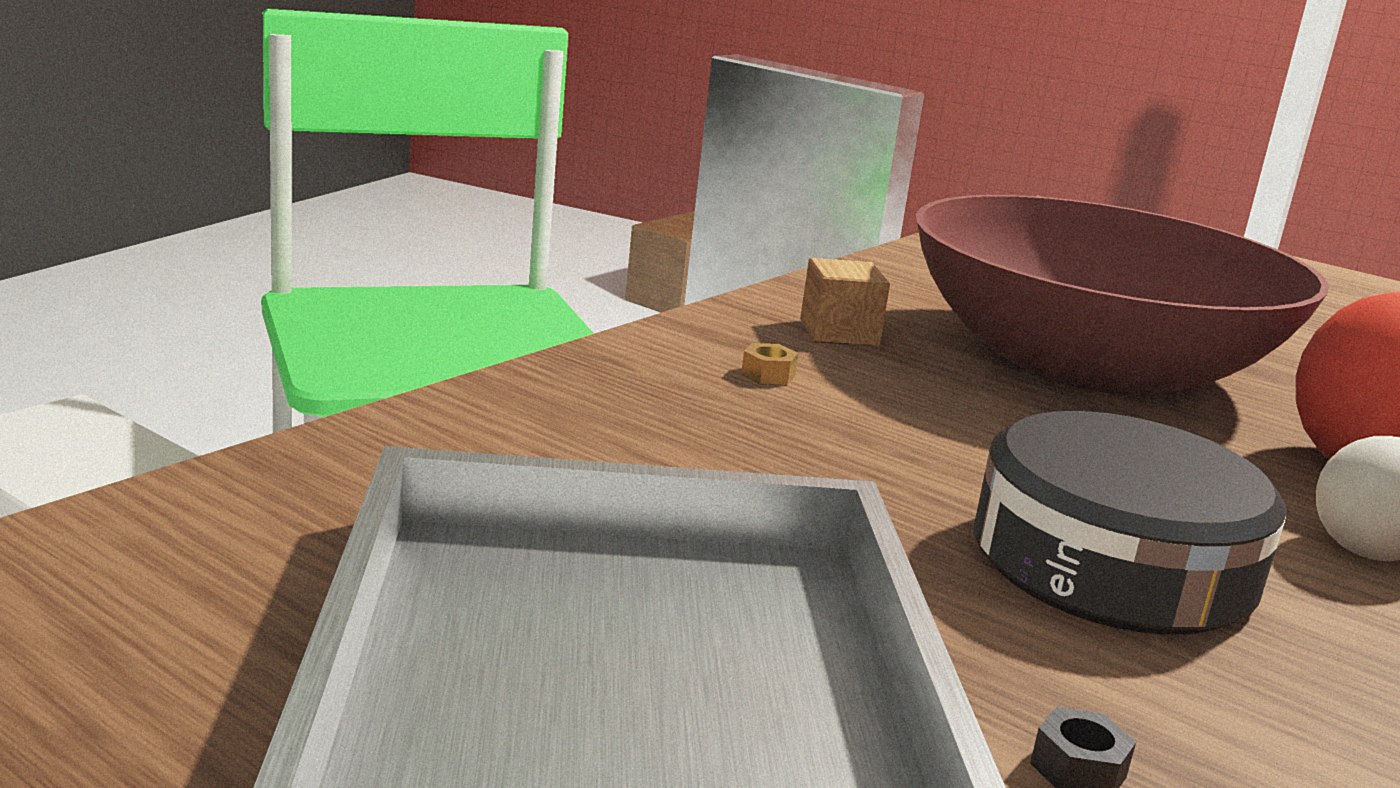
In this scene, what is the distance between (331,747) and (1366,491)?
12.44 inches

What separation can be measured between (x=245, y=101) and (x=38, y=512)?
370.7 centimetres

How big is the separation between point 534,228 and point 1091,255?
1454 mm

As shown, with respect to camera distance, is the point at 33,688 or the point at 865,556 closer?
the point at 33,688

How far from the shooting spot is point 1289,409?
1.832 feet

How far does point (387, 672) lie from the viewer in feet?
1.01

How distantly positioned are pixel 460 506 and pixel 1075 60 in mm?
3606

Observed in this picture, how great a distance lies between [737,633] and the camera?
0.34 metres

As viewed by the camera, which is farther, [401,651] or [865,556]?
[865,556]

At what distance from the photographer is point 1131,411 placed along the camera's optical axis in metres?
0.54

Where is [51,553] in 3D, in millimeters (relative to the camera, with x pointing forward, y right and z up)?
(346, -168, -41)

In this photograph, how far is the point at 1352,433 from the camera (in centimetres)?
46.9

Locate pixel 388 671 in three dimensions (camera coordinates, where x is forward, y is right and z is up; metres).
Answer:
(0.308, -0.072, -0.064)

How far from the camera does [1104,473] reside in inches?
15.03

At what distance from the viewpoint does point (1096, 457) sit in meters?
0.39

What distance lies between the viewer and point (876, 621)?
1.140 ft
